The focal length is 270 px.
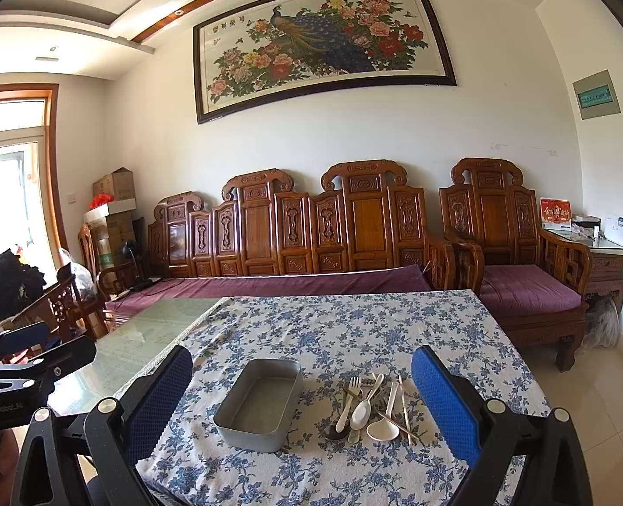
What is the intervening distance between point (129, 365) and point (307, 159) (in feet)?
4.901

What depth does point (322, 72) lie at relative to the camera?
4.850 ft

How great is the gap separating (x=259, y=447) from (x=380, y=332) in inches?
17.91

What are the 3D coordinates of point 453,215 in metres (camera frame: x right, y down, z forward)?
(0.851, -0.237, 1.448)

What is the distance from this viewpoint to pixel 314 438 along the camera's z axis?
0.385 m

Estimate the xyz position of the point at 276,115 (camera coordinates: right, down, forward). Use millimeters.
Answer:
(-226, -930, 1636)

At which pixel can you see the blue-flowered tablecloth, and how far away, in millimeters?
(348, 329), 743 millimeters

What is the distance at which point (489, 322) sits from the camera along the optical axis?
645mm

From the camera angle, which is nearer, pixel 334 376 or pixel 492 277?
pixel 334 376

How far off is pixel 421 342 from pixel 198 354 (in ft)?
1.969

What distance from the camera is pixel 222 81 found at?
1629 millimetres

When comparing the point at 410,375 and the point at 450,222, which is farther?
the point at 450,222

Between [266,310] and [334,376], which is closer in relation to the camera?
[334,376]

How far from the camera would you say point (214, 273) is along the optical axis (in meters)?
1.845

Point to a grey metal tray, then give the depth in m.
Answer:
(260, 404), 0.479 m

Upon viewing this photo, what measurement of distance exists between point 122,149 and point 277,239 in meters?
1.840

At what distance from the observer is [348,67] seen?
1.435 m

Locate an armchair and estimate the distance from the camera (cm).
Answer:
(519, 250), 131.1 cm

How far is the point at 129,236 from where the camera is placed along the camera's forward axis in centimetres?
189.7

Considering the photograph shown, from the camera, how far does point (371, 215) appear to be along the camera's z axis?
157.3cm
